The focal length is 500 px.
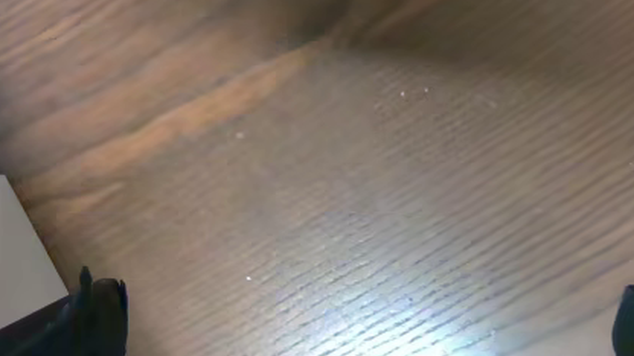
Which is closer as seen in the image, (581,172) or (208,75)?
(581,172)

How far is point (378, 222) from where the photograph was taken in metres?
0.235

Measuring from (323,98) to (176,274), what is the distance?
113mm

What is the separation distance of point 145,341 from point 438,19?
0.213m

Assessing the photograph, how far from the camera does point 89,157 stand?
25.9 centimetres

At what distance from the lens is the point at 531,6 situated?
21.5 centimetres

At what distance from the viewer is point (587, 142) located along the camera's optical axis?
21.5 cm

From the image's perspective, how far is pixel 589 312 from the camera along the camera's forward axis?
0.221m

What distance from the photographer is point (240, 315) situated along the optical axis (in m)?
0.250

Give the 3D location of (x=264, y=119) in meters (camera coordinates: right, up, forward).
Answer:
(-0.025, 0.029, 0.241)

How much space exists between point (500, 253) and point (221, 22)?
17.3 cm

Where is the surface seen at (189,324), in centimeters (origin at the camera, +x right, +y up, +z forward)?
(-6.1, -7.2, 25.5)

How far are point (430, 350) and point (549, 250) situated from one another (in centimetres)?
7.3

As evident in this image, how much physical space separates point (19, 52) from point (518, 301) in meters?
0.276

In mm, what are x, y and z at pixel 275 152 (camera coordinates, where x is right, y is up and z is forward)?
(-19, 12, 241)

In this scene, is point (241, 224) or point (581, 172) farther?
point (241, 224)

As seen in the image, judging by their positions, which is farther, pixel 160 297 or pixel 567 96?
pixel 160 297

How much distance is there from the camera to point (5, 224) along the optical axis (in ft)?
0.823

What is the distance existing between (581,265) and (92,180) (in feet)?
0.788

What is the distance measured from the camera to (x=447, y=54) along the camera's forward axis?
223 millimetres

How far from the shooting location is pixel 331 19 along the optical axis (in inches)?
9.13
